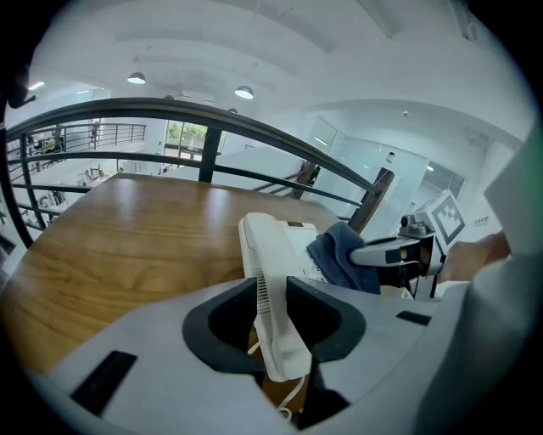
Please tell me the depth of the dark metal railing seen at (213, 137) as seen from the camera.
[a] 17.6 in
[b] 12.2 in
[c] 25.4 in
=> a
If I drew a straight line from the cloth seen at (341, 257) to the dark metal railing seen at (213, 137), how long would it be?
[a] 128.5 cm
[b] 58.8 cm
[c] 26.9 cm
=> b
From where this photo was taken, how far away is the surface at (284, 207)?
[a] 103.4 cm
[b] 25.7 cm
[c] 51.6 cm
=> c
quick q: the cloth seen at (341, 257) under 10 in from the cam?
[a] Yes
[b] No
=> a
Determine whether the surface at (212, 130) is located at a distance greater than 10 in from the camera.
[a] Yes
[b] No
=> a
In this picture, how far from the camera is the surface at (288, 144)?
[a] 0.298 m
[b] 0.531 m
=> b
